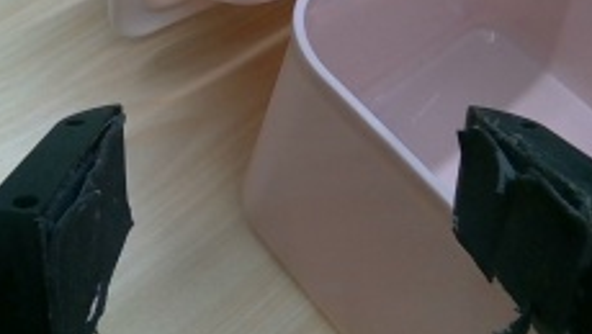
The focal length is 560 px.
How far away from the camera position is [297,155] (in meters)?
0.181

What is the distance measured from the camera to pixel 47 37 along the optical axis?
0.893 feet

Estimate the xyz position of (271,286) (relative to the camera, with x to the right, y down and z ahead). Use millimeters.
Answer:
(-11, 51, 247)

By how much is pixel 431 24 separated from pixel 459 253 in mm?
163

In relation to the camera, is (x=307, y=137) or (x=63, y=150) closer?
(x=63, y=150)

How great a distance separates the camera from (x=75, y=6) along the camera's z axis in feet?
0.935

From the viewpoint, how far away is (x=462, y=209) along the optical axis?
10.5 centimetres

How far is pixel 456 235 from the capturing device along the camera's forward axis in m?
0.108

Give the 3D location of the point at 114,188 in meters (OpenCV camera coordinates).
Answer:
(-0.030, 0.004, 0.091)

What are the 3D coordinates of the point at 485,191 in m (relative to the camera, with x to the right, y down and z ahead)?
(0.031, 0.004, 0.095)

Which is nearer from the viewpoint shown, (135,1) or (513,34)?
(135,1)

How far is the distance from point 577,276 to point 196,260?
188 mm

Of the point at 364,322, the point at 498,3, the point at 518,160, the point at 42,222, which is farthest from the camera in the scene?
the point at 498,3

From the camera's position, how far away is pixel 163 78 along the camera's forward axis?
278mm

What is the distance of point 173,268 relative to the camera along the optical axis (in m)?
0.239

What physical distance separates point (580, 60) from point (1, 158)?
0.307 meters

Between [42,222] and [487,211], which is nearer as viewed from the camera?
[42,222]

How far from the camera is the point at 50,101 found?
0.844 feet

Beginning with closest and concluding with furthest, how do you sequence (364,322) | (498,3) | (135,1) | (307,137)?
(307,137)
(364,322)
(135,1)
(498,3)

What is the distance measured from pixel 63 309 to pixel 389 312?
0.140 metres

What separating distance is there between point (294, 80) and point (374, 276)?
7.1cm

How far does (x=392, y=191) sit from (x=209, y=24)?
0.187 metres

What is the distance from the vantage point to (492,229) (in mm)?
94
